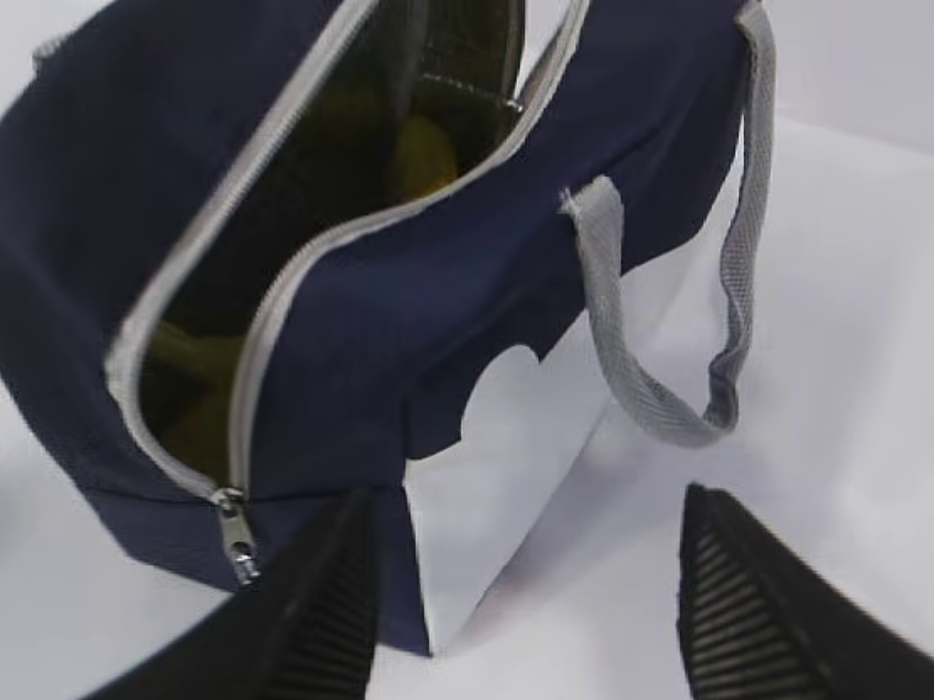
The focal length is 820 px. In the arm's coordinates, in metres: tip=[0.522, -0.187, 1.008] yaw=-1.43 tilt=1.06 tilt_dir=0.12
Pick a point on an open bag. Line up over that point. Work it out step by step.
Open bag: pixel (429, 318)
Where the gripper would land: below the image
Error right in the image: about -0.022 m
Error up in the image: about 0.090 m
Image right, in the arm's axes = (cos(yaw), sin(yaw)) = (cos(-1.43), sin(-1.43)) = (0.140, -0.990)
Image up, in the arm's axes = (-sin(yaw), cos(yaw)) = (0.990, 0.140)
Move = error right * image right + error up * image up = -0.022 * (0.140, -0.990) + 0.090 * (0.990, 0.140) = (0.086, 0.034) m
Target = tip + move = (0.522, -0.187) + (0.086, 0.034) = (0.608, -0.153) m
Distance to move = sqrt(0.086^2 + 0.034^2) = 0.092 m
Lined up before the move (within 0.02 m)? 0.092 >= 0.02, so no
